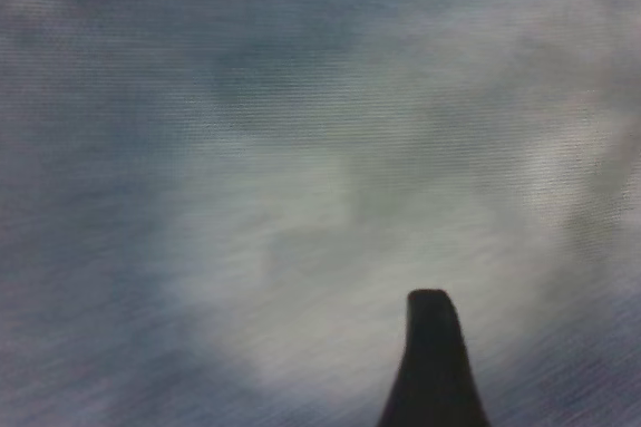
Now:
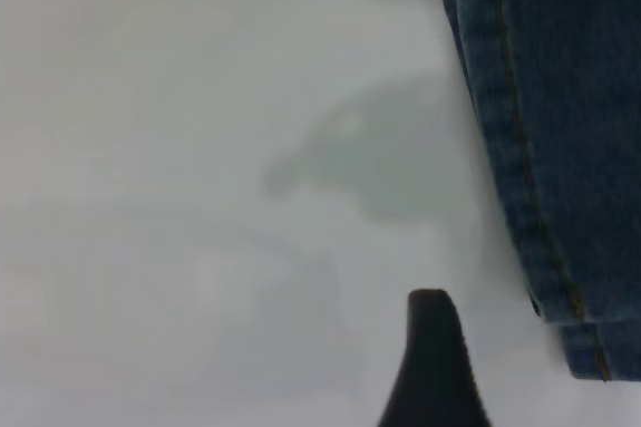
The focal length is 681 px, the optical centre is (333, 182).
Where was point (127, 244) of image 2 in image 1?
out of view
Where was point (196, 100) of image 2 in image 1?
out of view
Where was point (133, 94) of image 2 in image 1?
out of view
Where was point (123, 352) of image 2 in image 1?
out of view
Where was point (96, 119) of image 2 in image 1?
out of view
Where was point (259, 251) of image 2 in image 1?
out of view
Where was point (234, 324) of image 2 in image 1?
out of view
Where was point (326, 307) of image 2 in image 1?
out of view
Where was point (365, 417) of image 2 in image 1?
out of view
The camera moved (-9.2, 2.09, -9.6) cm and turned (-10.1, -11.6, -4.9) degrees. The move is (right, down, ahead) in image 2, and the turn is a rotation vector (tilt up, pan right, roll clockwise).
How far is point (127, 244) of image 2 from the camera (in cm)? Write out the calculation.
Same point in image 1: out of view, so can't triangulate
Estimated depth ~ 31.4 cm
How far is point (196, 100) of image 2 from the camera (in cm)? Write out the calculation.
Same point in image 1: out of view, so can't triangulate
Estimated depth ~ 30.1 cm
